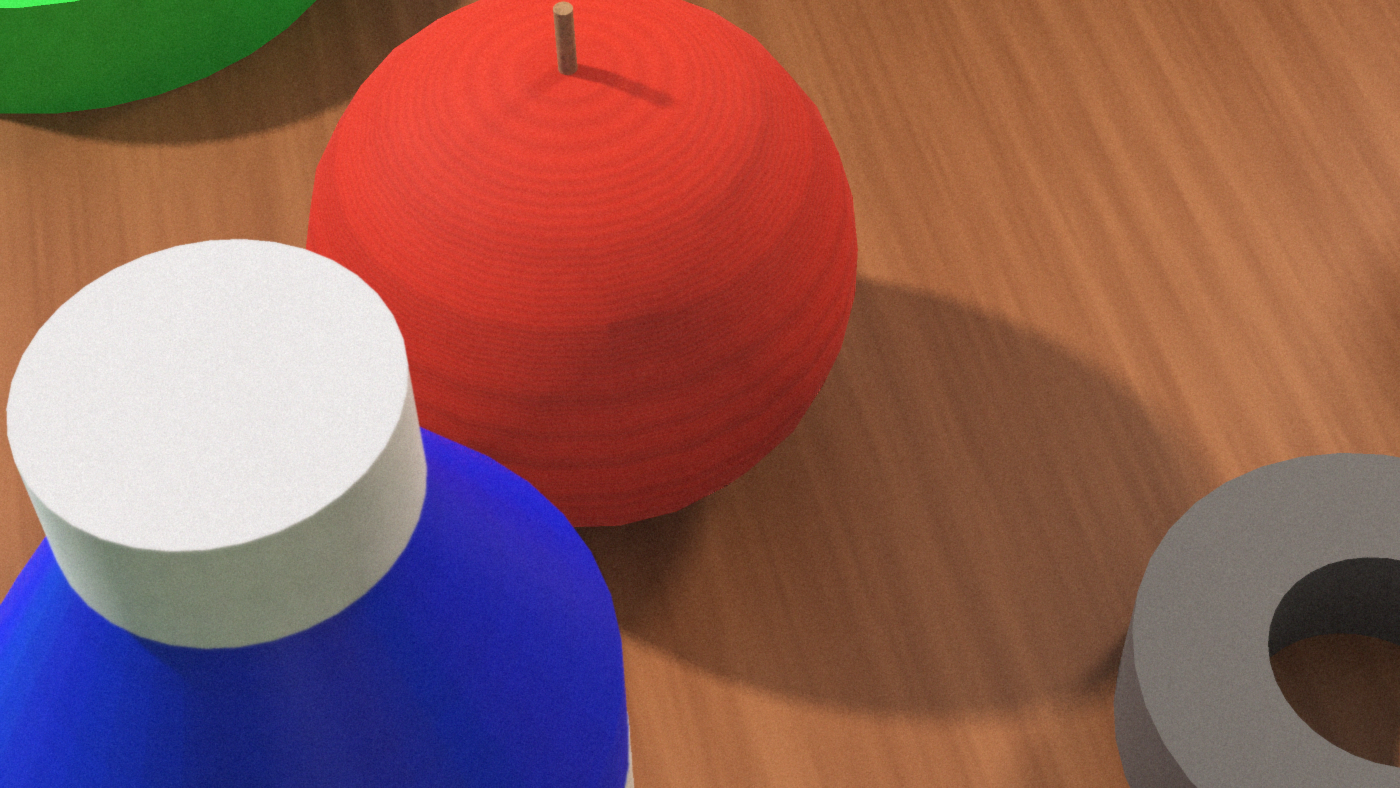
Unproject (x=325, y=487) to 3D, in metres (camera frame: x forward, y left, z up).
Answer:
(0.163, 0.027, -0.007)

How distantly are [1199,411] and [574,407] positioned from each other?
0.108 metres

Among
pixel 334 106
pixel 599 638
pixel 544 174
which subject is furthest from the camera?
pixel 334 106

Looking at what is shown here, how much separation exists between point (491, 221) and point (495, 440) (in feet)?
0.095

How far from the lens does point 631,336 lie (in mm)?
280

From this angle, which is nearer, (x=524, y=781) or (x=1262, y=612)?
(x=524, y=781)

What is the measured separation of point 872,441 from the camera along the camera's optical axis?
33.8 cm

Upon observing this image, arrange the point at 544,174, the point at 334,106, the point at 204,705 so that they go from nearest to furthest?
the point at 204,705 < the point at 544,174 < the point at 334,106

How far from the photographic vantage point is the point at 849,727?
12.10 inches

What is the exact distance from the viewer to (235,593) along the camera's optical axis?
0.164 m

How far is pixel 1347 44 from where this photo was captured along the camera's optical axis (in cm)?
39.0

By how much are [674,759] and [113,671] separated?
138mm

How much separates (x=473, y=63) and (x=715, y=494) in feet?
0.257

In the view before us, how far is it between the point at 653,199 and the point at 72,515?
0.129 m

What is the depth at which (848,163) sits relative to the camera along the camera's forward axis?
0.374 metres

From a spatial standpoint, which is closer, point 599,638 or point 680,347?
point 599,638

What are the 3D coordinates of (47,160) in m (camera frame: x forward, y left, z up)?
(0.377, 0.110, 0.039)

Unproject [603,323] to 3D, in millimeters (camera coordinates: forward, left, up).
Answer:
(278, 12, 9)

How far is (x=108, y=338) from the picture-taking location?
17.2 centimetres

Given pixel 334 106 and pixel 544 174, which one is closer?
pixel 544 174

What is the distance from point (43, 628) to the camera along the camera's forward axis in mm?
183

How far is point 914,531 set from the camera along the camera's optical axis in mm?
328

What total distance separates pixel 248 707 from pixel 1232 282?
222mm
